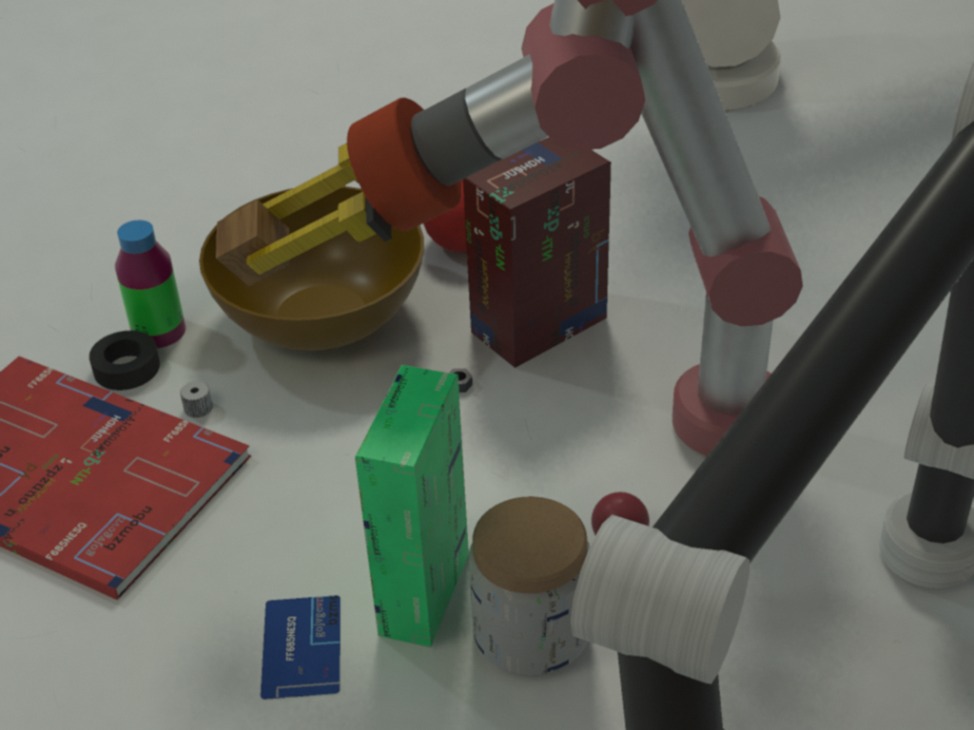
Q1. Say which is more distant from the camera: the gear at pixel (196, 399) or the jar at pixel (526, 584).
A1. gear

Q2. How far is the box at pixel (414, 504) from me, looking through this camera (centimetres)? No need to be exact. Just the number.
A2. 92

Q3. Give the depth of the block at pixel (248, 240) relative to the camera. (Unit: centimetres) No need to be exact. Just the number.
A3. 99

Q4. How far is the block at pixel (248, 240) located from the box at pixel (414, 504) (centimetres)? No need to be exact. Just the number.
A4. 22

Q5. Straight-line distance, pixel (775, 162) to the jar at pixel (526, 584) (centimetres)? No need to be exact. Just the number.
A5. 68

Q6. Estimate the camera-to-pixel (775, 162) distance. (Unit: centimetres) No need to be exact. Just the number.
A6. 146

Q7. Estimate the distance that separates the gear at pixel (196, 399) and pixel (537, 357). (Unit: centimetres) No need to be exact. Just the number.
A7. 29

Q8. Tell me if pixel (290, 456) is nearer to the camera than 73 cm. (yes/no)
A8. No

